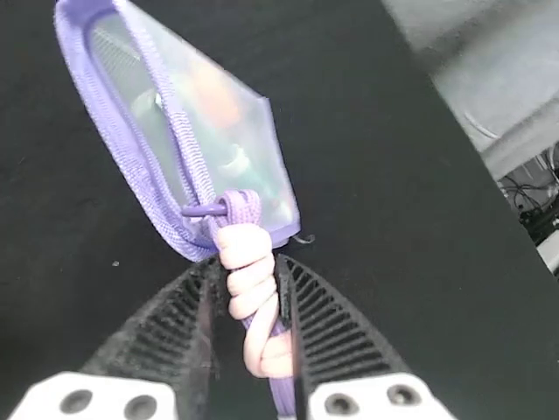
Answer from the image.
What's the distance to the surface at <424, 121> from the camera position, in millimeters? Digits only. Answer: 349
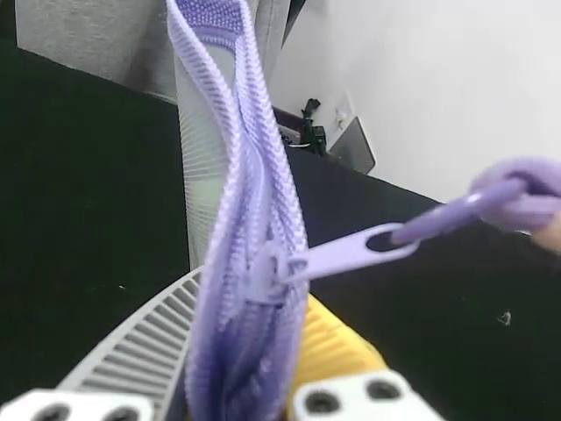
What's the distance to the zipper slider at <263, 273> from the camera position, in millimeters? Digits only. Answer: 93
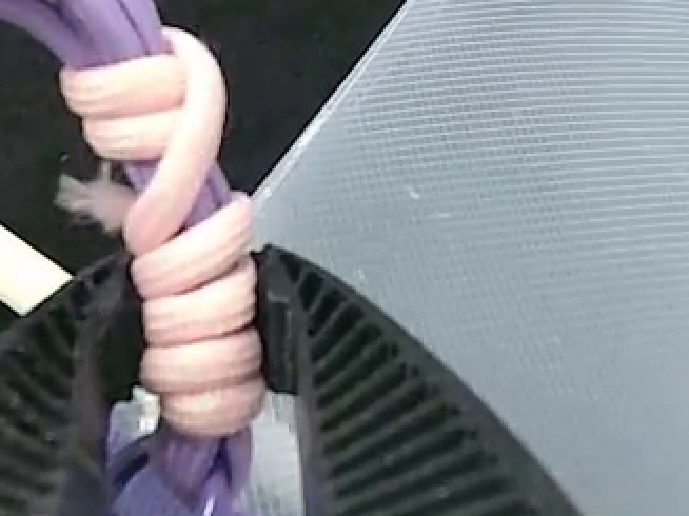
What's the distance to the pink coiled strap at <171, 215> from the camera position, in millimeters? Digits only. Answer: 112
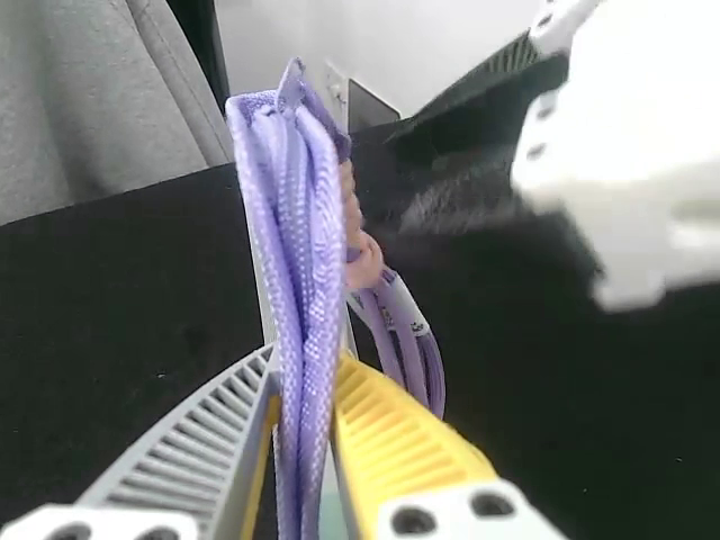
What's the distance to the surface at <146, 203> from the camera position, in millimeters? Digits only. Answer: 431
